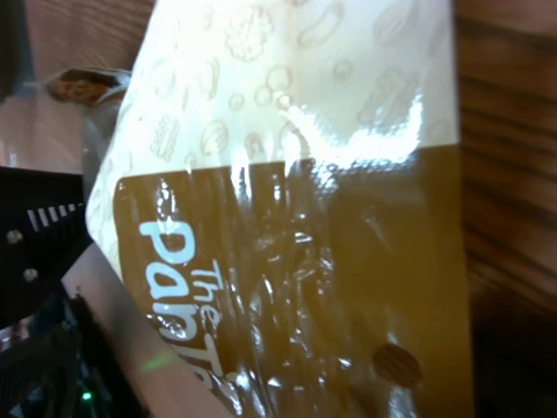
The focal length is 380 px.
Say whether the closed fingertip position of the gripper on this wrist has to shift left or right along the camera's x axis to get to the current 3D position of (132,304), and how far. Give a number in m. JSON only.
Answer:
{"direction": "left", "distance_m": 0.121}

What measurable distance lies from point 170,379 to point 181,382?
22mm

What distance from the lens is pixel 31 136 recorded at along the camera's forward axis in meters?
0.520

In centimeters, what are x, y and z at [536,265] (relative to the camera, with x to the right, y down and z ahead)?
(5.5, 1.2, 8.0)

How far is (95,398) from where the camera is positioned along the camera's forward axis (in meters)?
0.370

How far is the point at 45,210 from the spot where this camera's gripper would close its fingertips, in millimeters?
146

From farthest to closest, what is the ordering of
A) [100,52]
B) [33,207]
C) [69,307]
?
1. [69,307]
2. [100,52]
3. [33,207]

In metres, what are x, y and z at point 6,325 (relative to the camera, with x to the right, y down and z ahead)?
(-0.120, 0.051, 0.163)

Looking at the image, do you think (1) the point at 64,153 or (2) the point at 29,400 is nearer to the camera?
(2) the point at 29,400

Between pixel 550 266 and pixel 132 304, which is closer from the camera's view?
pixel 550 266

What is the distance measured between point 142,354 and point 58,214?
0.601 feet

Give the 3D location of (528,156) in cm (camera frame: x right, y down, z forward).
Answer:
(5.1, -1.1, 7.8)

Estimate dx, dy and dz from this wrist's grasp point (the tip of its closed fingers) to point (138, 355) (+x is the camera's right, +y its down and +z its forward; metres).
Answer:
(-0.123, 0.096, 0.237)

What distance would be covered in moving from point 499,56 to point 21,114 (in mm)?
650

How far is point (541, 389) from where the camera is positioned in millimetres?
67

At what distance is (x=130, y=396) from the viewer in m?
0.377

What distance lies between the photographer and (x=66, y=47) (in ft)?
1.007

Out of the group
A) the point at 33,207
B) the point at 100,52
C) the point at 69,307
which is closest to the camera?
the point at 33,207

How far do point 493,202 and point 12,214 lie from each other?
7.24 inches

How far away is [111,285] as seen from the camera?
352mm

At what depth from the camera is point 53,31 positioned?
0.328 metres

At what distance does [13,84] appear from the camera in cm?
42.2

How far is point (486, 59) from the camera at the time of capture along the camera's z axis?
80mm

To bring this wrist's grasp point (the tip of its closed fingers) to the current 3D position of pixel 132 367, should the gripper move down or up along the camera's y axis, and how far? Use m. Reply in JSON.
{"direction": "down", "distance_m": 0.116}

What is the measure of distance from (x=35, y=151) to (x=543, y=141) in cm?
60.0

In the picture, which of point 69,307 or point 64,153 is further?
point 69,307

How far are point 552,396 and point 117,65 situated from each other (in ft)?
0.833
